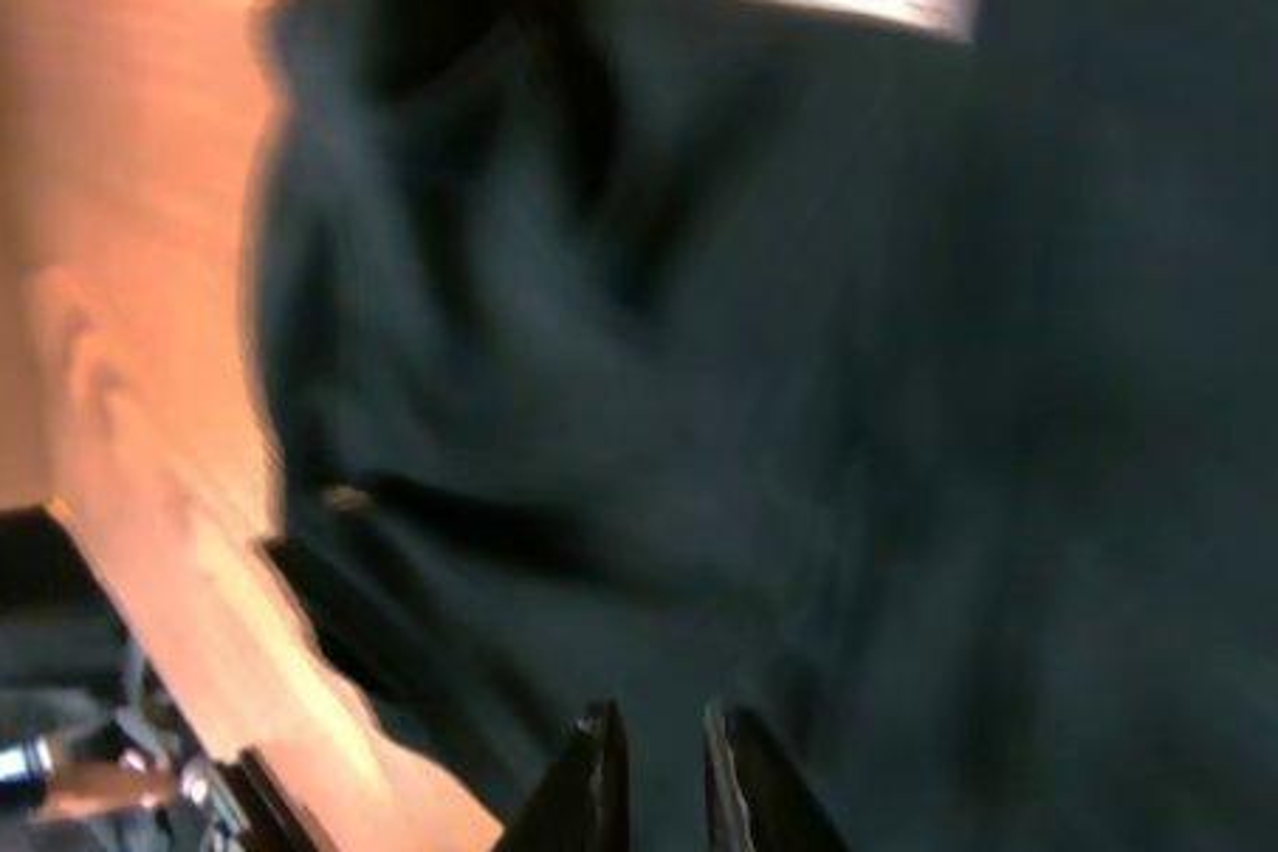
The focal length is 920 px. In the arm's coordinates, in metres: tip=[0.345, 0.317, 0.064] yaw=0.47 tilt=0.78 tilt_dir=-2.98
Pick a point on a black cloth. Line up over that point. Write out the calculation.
Black cloth: pixel (940, 396)
Where the gripper would land: (996, 559)
Gap right in the picture ≈ -0.011 m
Gap up in the picture ≈ 0.026 m
Picture right, in the arm's axes = (cos(yaw), sin(yaw)) = (cos(0.47), sin(0.47)) = (0.892, 0.453)
Picture up, in the arm's axes = (-sin(yaw), cos(yaw)) = (-0.453, 0.892)
Move = gap right · picture right + gap up · picture up = -0.011 · (0.892, 0.453) + 0.026 · (-0.453, 0.892) = (-0.022, 0.018) m
New position = tip + move = (0.345, 0.317) + (-0.022, 0.018) = (0.323, 0.335) m
Length of the move = √((-0.022)² + 0.018²) = 0.028 m
Lined up before moving (within 0.02 m)? 0.028 ≥ 0.02, so no
